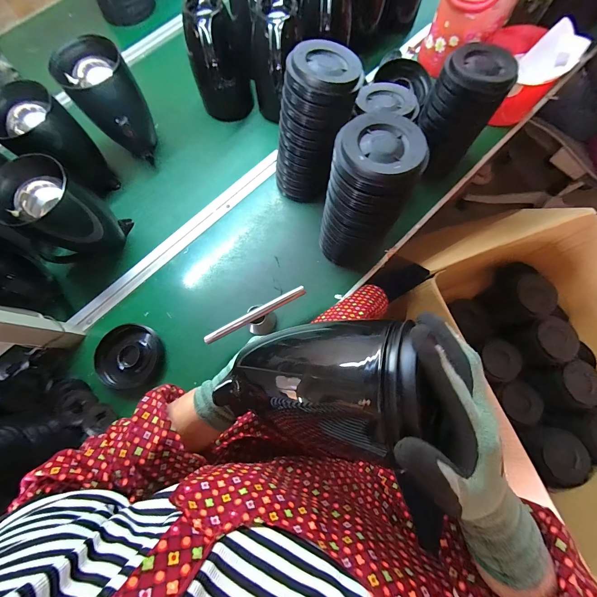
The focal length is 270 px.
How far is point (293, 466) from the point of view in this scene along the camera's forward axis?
346 millimetres

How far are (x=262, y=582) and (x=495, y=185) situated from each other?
213.1 centimetres

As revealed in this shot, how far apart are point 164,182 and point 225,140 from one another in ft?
0.620

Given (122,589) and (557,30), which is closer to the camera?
(122,589)

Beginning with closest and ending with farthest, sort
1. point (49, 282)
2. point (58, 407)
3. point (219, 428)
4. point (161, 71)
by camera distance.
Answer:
point (219, 428), point (58, 407), point (49, 282), point (161, 71)

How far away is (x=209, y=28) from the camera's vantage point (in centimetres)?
51.1

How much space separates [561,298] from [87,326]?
126.9cm

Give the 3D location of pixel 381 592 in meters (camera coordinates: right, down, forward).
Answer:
(0.063, 0.225, 0.208)

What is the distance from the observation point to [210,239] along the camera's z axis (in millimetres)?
611

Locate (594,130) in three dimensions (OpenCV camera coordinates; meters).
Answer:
(0.990, -0.561, 0.908)

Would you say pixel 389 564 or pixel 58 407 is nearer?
pixel 389 564

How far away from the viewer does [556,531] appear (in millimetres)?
234

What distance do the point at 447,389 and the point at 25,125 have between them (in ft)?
2.579

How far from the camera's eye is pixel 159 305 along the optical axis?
0.569 metres

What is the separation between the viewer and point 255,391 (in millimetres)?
317

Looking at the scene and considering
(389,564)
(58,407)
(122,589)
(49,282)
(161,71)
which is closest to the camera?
(122,589)

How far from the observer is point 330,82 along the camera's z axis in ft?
1.367

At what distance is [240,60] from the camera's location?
616mm

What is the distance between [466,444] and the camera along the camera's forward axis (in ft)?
0.648

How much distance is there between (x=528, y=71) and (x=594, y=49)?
13.04 inches

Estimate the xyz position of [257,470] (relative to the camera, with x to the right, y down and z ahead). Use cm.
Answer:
(-4.5, 18.5, 29.2)

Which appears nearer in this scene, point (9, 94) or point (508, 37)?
point (9, 94)

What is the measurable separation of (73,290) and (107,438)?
40.9 centimetres
